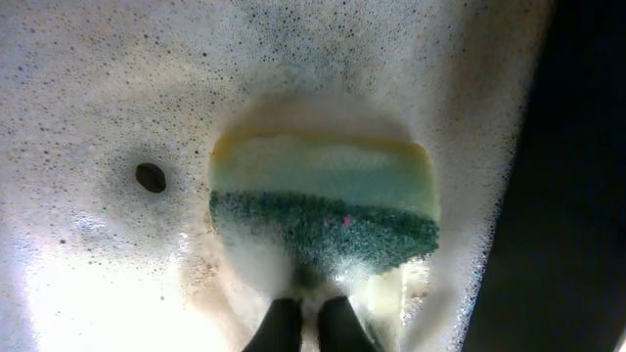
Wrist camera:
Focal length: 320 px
Depth reading at the spot at [118, 154]? approximately 89 mm
What is the true 3D distance from the spot at [94, 188] to the yellow-and-green sponge near [323, 200]? approximately 68 mm
Give me the range from the camera to the yellow-and-green sponge near [323, 200]. approximately 79 mm
